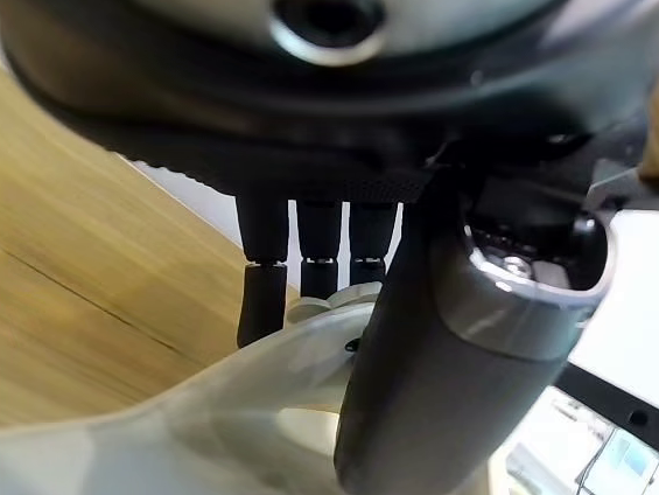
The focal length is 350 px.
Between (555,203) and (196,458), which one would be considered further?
(196,458)

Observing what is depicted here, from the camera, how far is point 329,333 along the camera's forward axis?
11.5 centimetres

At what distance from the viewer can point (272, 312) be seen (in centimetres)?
14.9

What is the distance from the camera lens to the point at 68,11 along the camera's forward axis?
0.044 meters

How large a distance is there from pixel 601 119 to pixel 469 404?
0.170 feet

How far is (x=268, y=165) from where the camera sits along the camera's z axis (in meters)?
0.063

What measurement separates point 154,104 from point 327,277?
4.77 inches

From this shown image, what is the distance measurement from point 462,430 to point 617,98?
0.061m

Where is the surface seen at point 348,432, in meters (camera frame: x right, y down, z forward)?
(0.004, 0.044, 0.082)

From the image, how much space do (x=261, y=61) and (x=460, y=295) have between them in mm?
42

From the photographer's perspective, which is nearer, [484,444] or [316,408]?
[484,444]

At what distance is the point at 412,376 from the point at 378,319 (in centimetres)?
1.3

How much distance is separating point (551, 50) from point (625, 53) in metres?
0.012

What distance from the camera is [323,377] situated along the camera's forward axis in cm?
12.9

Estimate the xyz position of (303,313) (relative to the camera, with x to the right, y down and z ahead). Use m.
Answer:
(-0.011, 0.028, 0.148)

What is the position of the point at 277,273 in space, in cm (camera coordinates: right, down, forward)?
(-2.2, 1.1, 14.9)

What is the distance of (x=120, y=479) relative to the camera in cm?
12.7

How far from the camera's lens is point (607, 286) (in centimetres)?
5.0

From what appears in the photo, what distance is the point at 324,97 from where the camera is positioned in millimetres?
49

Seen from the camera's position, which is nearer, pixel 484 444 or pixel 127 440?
pixel 484 444

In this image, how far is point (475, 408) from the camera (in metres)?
0.060
